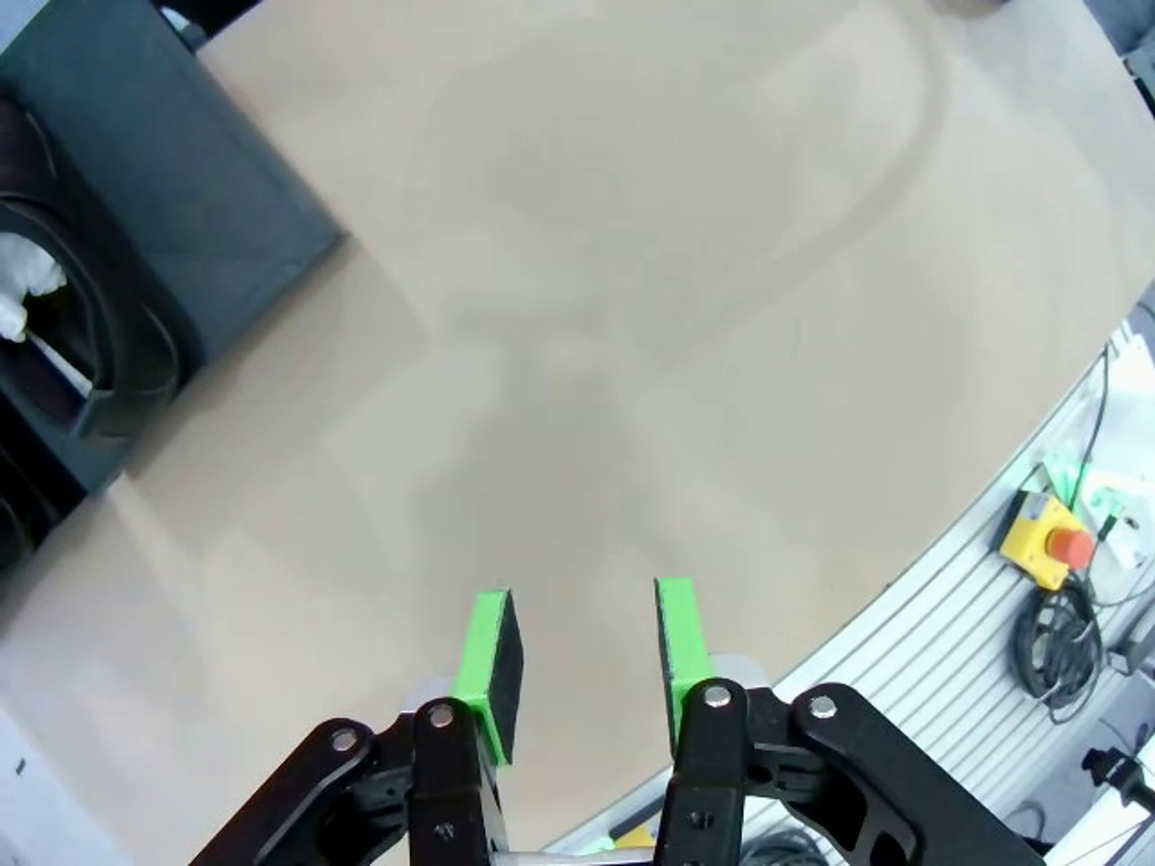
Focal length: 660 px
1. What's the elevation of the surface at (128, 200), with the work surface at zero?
84 mm
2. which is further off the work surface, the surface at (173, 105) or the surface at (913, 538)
The surface at (173, 105)
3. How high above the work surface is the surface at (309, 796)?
308 mm
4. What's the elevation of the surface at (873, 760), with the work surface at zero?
317 mm
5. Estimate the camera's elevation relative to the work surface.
391 mm
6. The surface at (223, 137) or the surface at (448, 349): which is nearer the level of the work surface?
The surface at (448, 349)
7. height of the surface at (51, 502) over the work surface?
61 mm
